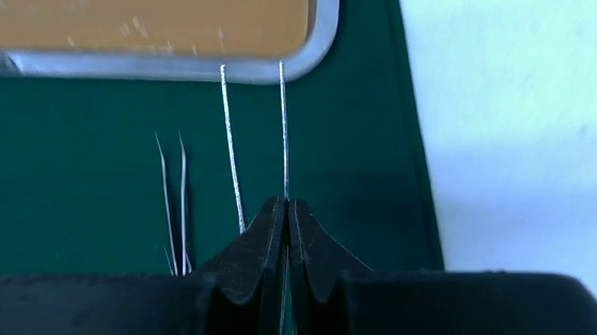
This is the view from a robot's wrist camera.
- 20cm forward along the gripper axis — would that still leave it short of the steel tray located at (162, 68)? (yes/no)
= No.
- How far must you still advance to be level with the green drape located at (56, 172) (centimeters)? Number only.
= 7
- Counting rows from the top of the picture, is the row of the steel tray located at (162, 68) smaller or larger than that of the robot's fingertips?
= Smaller.
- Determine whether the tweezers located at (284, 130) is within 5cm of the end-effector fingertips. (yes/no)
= No.
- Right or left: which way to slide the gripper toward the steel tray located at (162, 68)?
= left
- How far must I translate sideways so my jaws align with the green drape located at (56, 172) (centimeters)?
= 13 to the left
